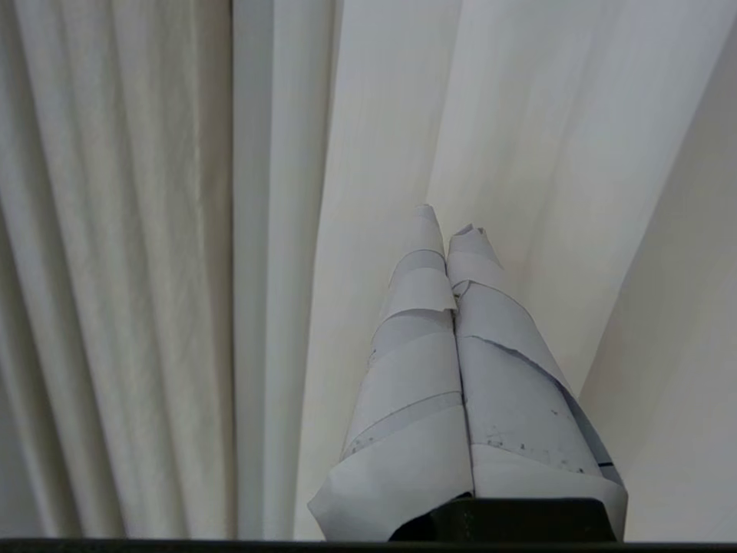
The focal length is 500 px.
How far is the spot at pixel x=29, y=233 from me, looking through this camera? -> 17.6 inches
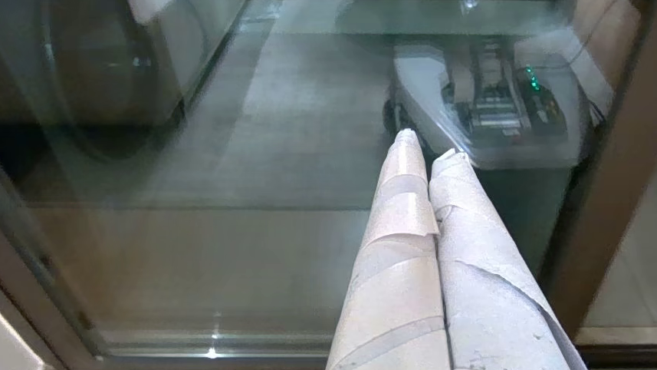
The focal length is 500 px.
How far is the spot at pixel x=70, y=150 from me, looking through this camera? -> 28.1 inches
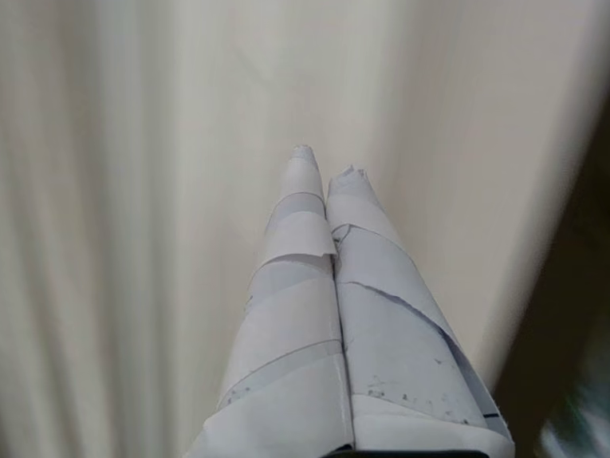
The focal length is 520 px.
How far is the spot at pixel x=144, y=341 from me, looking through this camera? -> 19.8 inches
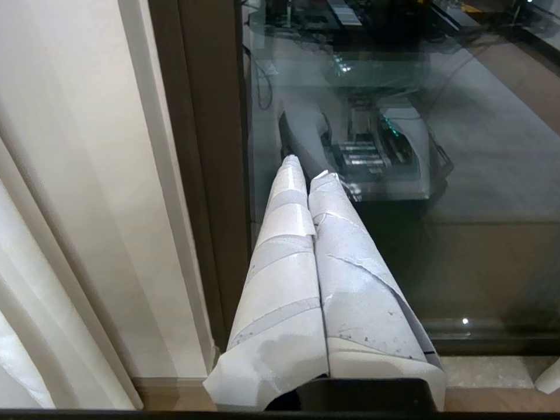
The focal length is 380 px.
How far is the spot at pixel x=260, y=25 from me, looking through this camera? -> 18.4 inches
